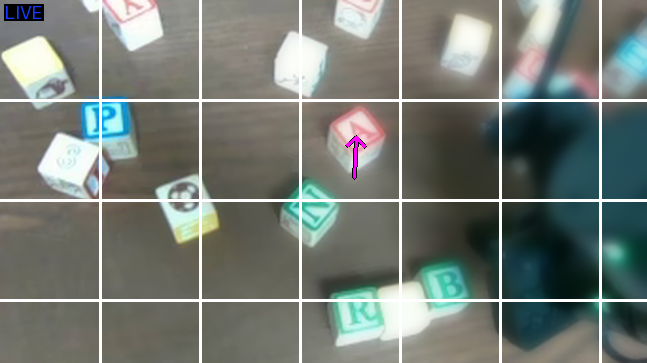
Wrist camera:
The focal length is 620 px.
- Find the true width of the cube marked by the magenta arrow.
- Approximately 3.8 centimetres.
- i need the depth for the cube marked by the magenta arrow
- Approximately 43.1 centimetres.
